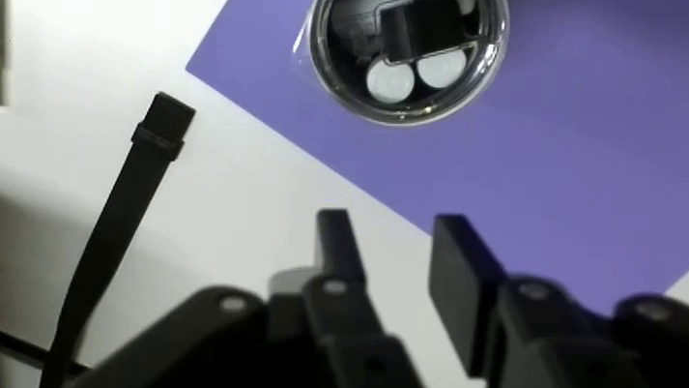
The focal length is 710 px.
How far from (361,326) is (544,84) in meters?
0.338

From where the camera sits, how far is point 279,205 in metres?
0.454

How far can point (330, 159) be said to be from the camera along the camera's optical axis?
1.444ft

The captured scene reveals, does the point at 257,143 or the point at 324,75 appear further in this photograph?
the point at 257,143

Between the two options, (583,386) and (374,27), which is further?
(374,27)

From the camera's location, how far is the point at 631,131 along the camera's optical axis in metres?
0.435

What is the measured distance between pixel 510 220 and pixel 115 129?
0.834 ft

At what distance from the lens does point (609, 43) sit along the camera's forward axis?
1.357ft

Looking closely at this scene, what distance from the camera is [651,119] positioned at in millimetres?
432

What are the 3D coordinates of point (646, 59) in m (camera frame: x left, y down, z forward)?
(-0.168, -0.076, 0.417)

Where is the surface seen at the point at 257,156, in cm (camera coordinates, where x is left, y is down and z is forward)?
(5.5, -2.4, 44.0)

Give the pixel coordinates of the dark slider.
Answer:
[419, 28]

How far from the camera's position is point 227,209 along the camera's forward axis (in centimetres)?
45.5

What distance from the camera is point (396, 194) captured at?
0.451m

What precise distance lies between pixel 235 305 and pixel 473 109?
33.2cm

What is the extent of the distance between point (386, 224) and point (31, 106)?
0.236 m

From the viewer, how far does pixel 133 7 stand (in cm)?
40.1

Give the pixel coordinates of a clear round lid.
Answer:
(354,90)

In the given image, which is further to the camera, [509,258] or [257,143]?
[509,258]
